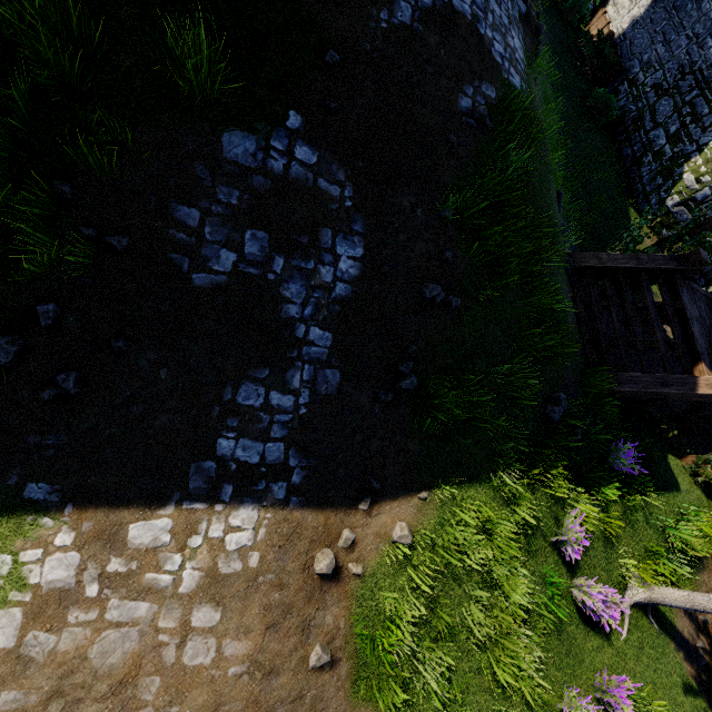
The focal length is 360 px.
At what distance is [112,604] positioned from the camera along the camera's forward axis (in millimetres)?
3680

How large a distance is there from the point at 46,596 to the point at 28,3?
224 inches

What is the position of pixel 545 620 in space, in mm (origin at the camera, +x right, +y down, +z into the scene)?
(2970, 4137, 5574)

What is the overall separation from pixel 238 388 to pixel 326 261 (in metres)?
2.03

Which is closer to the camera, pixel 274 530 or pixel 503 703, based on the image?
pixel 274 530

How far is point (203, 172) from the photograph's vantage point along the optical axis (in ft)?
14.0

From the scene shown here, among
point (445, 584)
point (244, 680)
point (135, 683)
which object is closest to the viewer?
point (135, 683)

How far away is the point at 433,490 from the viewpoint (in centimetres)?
525

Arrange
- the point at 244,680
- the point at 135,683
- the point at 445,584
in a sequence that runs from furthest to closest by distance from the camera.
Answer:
the point at 445,584 → the point at 244,680 → the point at 135,683

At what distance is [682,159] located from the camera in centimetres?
1501

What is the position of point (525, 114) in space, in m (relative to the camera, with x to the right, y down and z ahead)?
(2.96, -4.22, 6.21)

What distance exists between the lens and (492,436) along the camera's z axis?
5582 mm

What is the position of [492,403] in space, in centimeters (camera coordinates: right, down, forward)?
(205, 71, 535)

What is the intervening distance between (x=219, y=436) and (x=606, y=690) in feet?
24.2

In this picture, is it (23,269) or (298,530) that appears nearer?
(23,269)

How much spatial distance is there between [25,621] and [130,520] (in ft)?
3.72

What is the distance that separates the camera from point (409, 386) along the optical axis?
16.8ft

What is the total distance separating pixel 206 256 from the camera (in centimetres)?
429

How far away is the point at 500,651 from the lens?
5.16 meters

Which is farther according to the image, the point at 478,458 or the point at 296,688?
the point at 478,458

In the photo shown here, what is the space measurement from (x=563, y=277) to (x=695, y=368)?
11.6 feet

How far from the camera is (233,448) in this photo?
173 inches

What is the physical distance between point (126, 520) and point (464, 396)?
443cm
